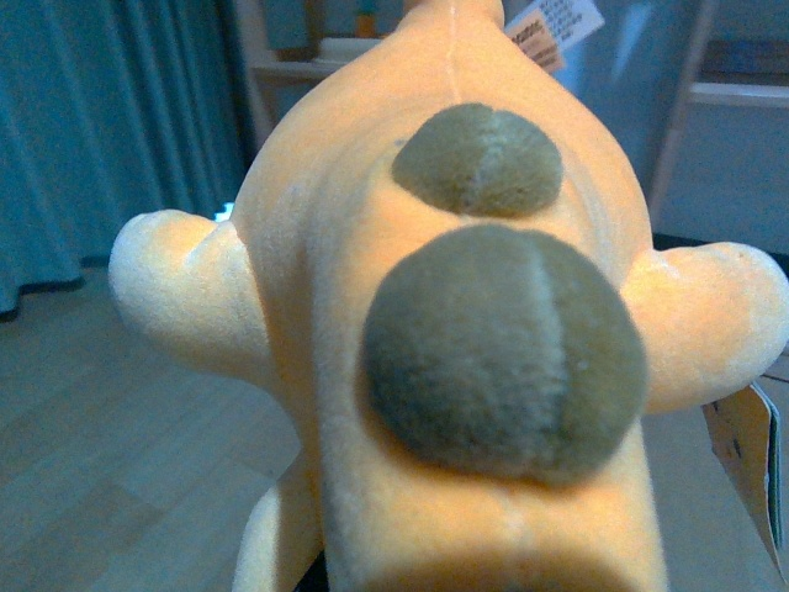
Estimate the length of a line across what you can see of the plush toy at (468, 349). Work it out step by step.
True size: about 11.9 cm
Edges: (249, 523), (645, 210)
Apparent size = sqrt((645 - 249)^2 + (523 - 210)^2) = 505 px
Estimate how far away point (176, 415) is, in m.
0.845
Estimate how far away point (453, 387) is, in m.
0.048
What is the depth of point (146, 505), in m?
0.702
